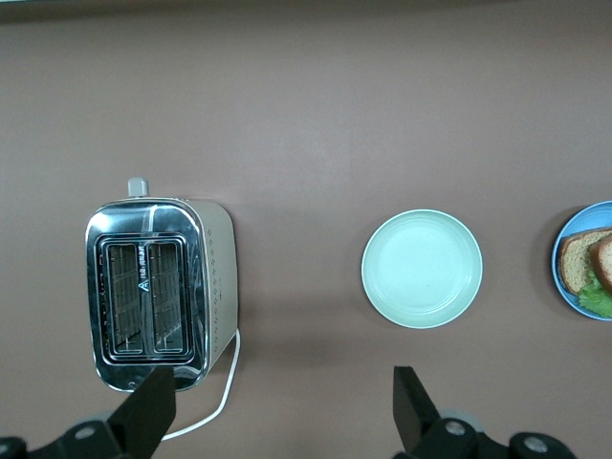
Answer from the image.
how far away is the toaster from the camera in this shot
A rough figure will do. It's 487 mm away.
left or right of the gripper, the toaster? I'd say left.
